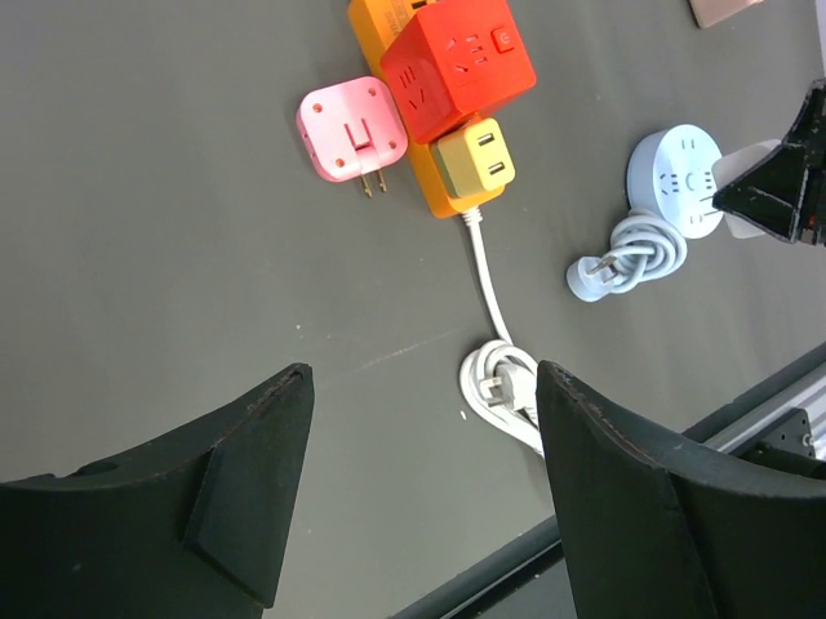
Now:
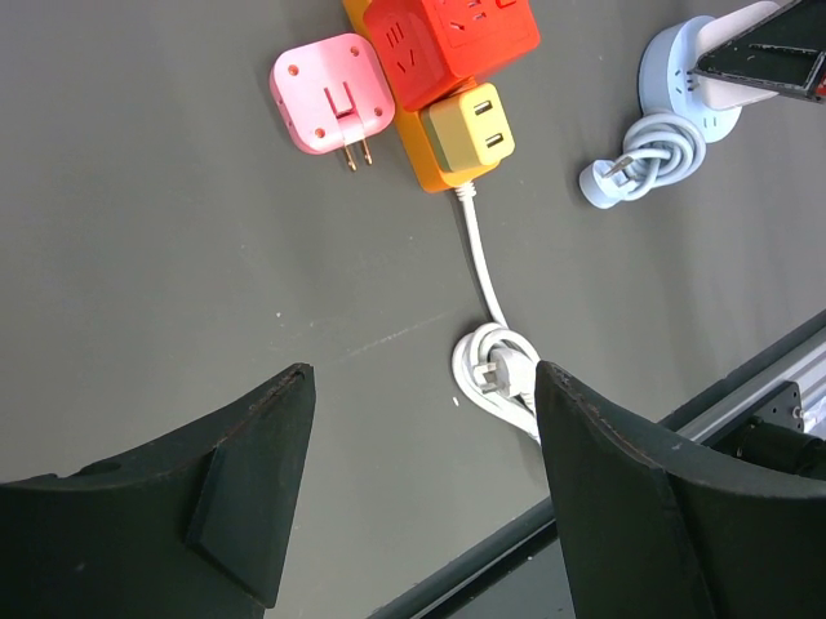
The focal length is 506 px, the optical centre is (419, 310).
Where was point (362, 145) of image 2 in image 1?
[377, 174]
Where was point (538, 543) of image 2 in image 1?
[546, 561]
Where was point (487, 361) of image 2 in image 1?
[492, 376]
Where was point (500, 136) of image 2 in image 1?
[501, 164]
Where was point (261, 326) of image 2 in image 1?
[282, 337]
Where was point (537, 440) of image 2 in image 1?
[541, 451]
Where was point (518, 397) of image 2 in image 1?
[522, 411]
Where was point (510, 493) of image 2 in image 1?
[516, 508]
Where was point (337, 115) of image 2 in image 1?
[355, 147]
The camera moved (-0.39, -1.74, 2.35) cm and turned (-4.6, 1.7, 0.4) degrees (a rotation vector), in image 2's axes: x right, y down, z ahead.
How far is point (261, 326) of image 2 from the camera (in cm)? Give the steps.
Match in image 1: (282, 337)
Lens distortion: small
With the camera's turn undone = (282, 337) rotated by (4.6, -1.7, -0.4) degrees = (266, 297)
Disparity in y = 297 - 326 = -29 px
Pixels from centre = 297 - 310 = -13 px
Depth = (focal length * move down - pixels from centre * move ahead) / disparity = (506 * (-1.74) - (-13) * 2.35) / (-29) = (-880.44 - (-30.55)) / (-29) = -849.89 / (-29) = 29.3 cm
